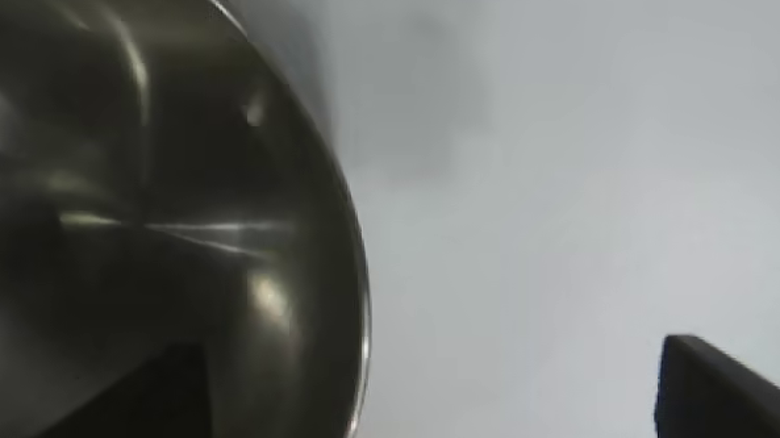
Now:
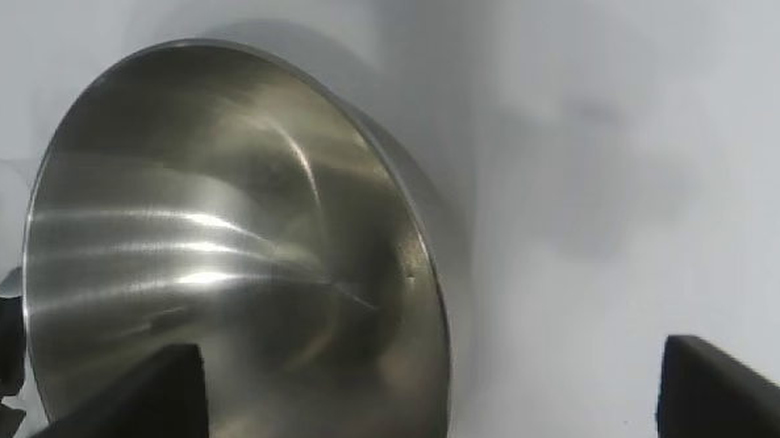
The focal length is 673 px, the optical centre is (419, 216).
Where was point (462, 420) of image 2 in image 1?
hidden
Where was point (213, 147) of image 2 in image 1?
out of view
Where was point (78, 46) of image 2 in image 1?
out of view
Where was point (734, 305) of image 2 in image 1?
[397, 291]
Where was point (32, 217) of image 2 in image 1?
out of view
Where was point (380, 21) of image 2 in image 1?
out of view
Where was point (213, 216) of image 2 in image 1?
out of view
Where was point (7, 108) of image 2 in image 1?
out of view
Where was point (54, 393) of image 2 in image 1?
out of view
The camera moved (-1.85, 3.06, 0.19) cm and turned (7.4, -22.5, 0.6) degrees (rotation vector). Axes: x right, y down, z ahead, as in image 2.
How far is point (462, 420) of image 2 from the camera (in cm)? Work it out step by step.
Same point in image 1: hidden, so can't triangulate
Estimated depth ≈ 28.2 cm
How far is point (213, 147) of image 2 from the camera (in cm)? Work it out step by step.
Same point in image 1: out of view, so can't triangulate
Estimated depth ≈ 29.7 cm
